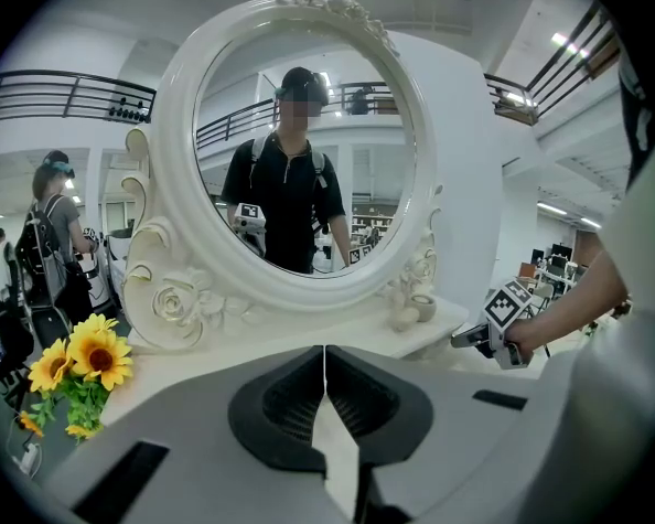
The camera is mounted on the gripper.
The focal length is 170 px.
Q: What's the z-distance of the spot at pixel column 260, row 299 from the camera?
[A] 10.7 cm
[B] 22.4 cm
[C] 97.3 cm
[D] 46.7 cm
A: B
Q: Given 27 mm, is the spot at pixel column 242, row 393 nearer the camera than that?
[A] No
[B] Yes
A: A
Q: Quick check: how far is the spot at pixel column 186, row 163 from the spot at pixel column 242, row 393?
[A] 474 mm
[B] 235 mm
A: B
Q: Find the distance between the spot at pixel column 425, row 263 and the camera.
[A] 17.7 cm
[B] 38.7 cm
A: B
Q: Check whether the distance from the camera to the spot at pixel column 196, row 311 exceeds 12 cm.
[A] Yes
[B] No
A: A
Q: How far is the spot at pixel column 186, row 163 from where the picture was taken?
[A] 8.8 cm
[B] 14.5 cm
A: B
